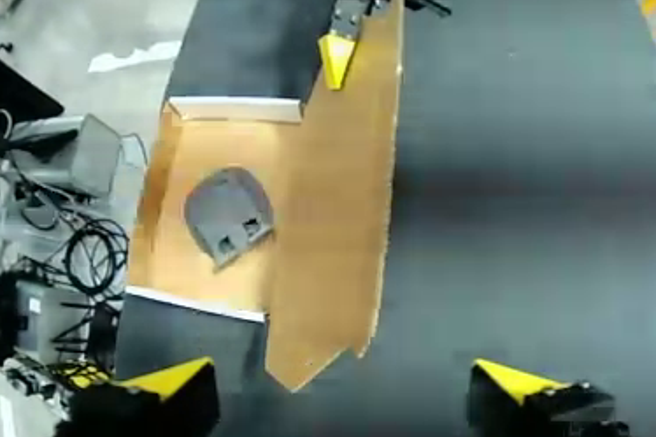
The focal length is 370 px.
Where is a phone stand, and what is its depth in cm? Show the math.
Pixel: (230, 211)
Opposite edges: (193, 238), (264, 189)
Apparent span = √((264 − 193)² + (238 − 189)²) = 86 px
Real span ≈ 8.4 cm
Depth = focal length × real span / apparent span = 370 × 8.4 / 86 = 36.1 cm
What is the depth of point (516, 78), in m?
0.368
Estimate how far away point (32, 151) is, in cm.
82.8
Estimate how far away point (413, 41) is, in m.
0.382
